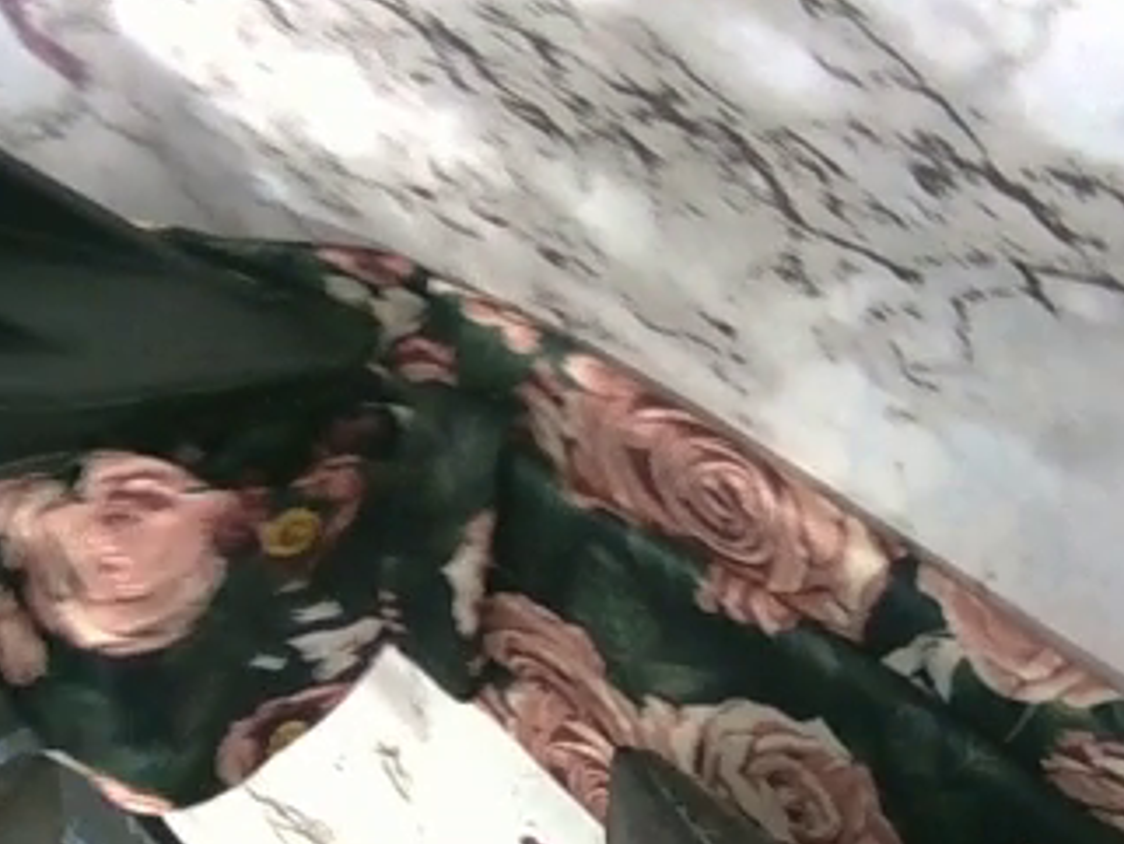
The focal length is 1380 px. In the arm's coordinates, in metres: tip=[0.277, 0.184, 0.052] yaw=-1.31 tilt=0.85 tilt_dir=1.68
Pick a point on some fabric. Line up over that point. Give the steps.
Fabric: pixel (597, 565)
Spot straight below the gripper: (533, 643)
Gap right in the picture ≈ 0.006 m
Gap up in the picture ≈ 0.015 m
Picture right, in the arm's axes = (cos(yaw), sin(yaw)) = (cos(-1.31), sin(-1.31)) = (0.258, -0.966)
Picture up, in the arm's axes = (-sin(yaw), cos(yaw)) = (0.966, 0.258)
Move = gap right * picture right + gap up * picture up = 0.006 * (0.258, -0.966) + 0.015 * (0.966, 0.258) = (0.016, -0.002) m
Goal = tip + move = (0.277, 0.184) + (0.016, -0.002) = (0.293, 0.182) m
Distance to move = sqrt(0.016^2 + (-0.002)^2) = 0.016 m
Lined up before moving (within 0.02 m)? 0.016 < 0.02, so yes
